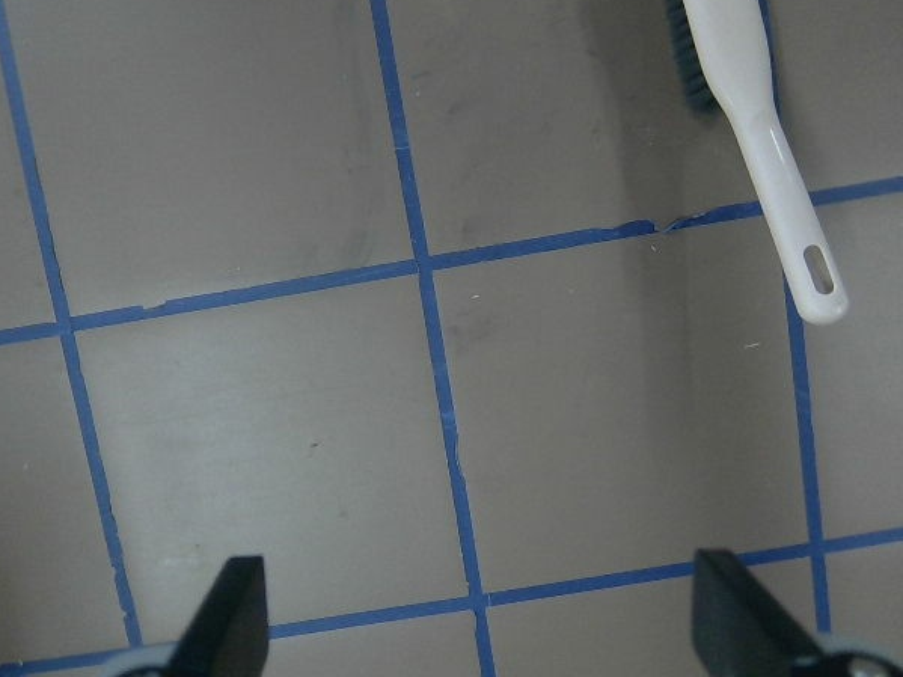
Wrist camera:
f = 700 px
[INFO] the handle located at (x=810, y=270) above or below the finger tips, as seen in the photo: Above.
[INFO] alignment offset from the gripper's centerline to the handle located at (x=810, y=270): Right by 20 centimetres, then up by 6 centimetres.
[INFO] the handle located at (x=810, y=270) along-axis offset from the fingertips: 22 centimetres.
